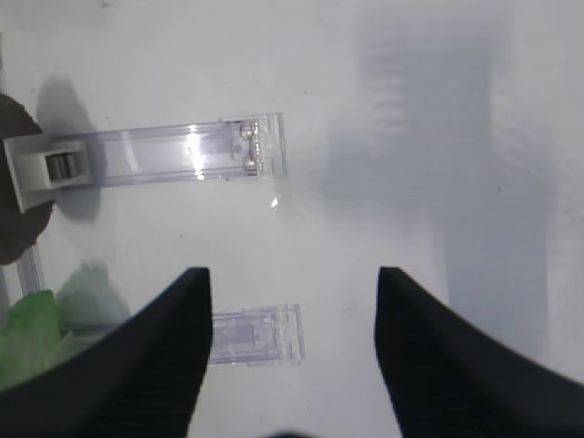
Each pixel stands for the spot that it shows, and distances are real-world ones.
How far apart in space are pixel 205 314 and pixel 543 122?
0.238 m

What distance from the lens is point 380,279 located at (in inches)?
4.47

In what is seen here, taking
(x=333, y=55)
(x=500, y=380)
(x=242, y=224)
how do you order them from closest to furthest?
(x=500, y=380) < (x=333, y=55) < (x=242, y=224)

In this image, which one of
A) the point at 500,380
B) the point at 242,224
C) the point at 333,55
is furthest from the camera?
the point at 242,224

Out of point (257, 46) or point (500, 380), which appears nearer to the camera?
point (500, 380)

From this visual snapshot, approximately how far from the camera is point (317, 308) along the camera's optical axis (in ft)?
0.957

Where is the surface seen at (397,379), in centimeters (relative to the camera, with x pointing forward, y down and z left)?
(10.2, 4.0, -2.4)

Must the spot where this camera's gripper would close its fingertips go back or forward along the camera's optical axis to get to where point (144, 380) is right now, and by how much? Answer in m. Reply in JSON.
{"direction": "back", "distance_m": 0.051}

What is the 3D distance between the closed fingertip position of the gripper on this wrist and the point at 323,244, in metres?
0.161

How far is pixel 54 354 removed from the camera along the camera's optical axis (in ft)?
0.854

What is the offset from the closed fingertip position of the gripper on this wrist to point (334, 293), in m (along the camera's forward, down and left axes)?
(0.167, 0.032, -0.026)

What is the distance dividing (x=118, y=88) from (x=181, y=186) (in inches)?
2.69

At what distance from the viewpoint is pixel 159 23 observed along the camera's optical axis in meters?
0.258

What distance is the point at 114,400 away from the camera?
0.201 ft

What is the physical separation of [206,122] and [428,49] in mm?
136

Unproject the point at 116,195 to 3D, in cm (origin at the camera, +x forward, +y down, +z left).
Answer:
(28.0, -0.6, 11.1)

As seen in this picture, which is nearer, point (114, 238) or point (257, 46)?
point (257, 46)

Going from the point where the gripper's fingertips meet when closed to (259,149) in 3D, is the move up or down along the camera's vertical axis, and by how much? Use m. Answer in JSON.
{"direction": "up", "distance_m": 0.059}

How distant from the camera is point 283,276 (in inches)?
11.34

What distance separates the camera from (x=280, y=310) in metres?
0.293

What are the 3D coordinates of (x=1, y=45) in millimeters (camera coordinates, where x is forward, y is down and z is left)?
(263, -94, 172)

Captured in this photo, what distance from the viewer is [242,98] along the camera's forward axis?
0.871ft

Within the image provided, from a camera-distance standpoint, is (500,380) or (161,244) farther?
(161,244)

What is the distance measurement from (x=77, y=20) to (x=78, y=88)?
38mm

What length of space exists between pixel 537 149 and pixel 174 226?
22.6 centimetres

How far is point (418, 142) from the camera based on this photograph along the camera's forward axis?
268 millimetres
